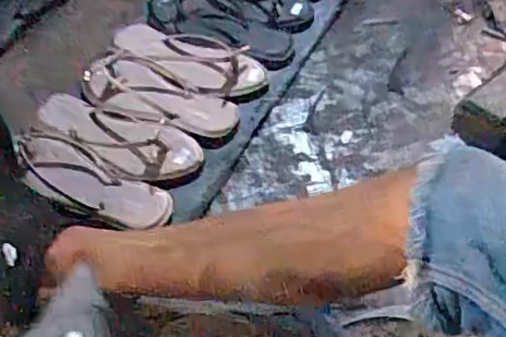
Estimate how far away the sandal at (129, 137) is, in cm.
76.8
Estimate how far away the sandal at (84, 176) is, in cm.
72.9
